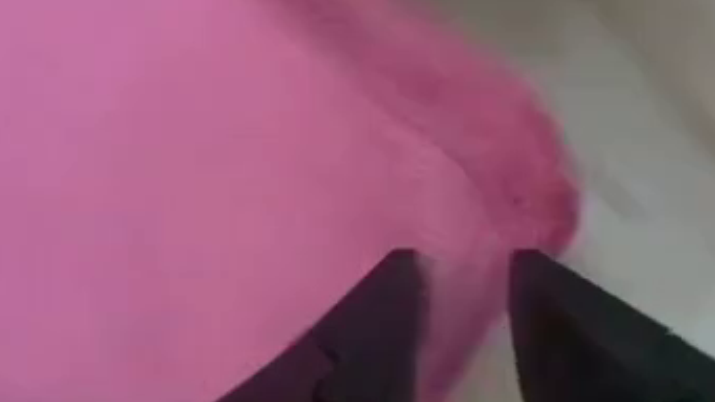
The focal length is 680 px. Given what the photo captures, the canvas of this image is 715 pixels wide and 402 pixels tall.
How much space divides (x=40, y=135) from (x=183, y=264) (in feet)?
0.132

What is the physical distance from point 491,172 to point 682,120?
1.80 inches

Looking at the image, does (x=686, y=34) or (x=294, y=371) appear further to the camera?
(x=686, y=34)

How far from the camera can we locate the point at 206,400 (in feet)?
0.442

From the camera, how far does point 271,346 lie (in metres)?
0.136

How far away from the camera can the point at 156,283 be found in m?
0.138

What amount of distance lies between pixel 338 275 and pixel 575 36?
7.5cm

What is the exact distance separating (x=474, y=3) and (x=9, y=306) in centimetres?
11.5

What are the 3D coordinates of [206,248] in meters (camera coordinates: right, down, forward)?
(-0.030, 0.009, 0.139)

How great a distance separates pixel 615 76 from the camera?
0.147 metres

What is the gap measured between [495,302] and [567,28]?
0.064m

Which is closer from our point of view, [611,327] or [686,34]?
[611,327]

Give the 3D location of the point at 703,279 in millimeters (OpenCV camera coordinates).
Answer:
(73, 17, 140)

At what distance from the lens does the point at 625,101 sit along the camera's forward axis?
0.146 metres

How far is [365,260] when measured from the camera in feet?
0.454

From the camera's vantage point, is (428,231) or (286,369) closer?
(286,369)

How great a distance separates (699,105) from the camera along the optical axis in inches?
5.75

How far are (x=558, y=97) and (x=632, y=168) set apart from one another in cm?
2.2

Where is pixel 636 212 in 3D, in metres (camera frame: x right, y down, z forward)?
(0.060, 0.002, 0.142)

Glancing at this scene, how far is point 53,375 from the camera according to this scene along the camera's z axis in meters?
0.136

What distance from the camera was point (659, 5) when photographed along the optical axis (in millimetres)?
150
